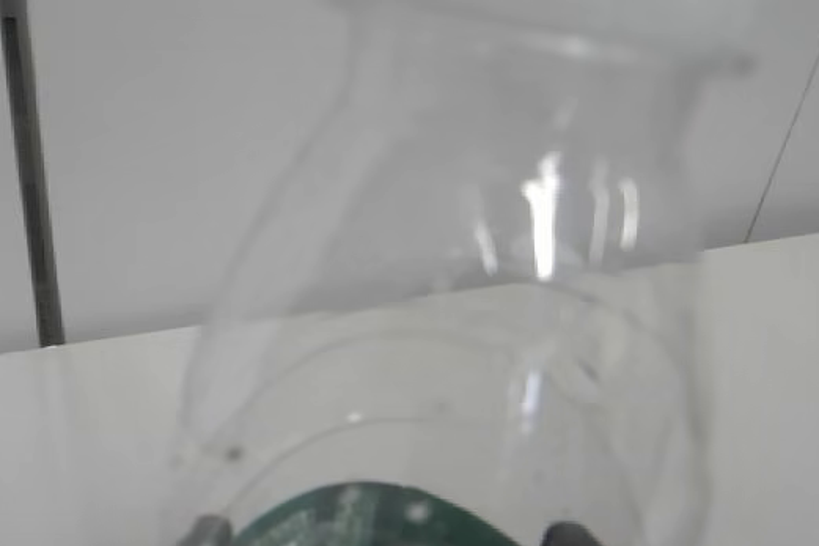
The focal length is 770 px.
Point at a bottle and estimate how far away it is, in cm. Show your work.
Location: (445, 373)
Opposite edges: (194, 357), (700, 395)
Apparent span = √((700 − 194)² + (395 − 357)²) = 507 px
Physical span ≈ 19.8 cm
Distance = focal length × physical span ÷ apparent span = 770 × 19.8 ÷ 507 = 30.1 cm
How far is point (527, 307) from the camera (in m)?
0.356
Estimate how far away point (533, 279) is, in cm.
38.8
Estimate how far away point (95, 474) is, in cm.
22.7
